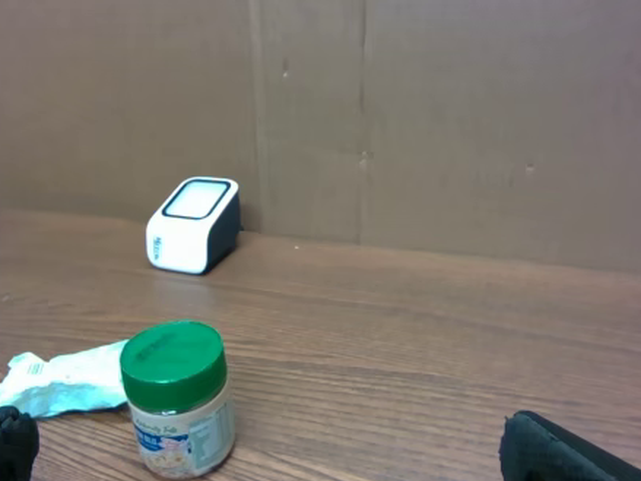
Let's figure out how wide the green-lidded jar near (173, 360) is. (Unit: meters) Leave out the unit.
0.060
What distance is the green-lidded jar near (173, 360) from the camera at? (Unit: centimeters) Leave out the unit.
29.2
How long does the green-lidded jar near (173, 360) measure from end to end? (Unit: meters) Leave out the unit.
0.099
